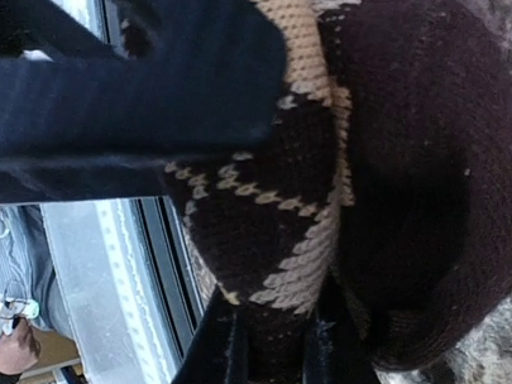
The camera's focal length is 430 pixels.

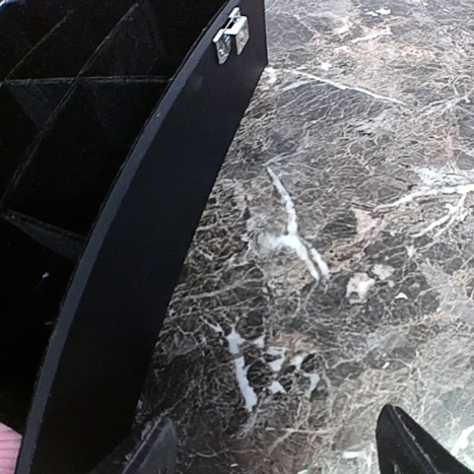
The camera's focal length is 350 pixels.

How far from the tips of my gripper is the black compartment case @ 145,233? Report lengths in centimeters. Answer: Something like 8.4 centimetres.
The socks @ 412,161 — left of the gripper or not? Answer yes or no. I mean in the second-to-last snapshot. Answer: No.
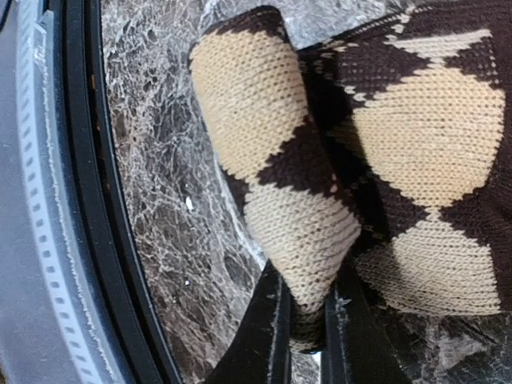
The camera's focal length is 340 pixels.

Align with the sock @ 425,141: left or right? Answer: Looks like right.
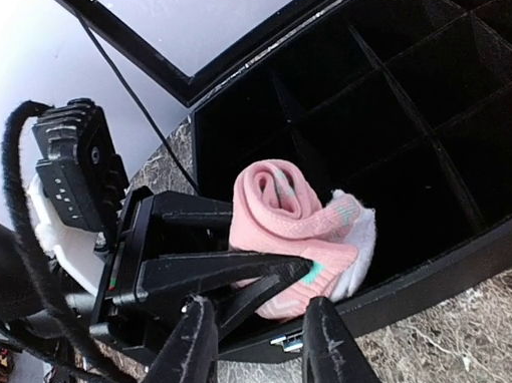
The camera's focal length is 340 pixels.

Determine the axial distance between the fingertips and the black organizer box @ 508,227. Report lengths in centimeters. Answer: Roughly 4.6 centimetres ahead of the tips.
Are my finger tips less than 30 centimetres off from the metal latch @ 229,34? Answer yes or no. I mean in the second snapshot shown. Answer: Yes.
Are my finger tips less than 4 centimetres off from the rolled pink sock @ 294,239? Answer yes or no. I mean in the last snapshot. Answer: No.
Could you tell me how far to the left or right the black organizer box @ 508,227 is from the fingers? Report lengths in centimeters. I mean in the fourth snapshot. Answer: 10.9 centimetres to the right, approximately.
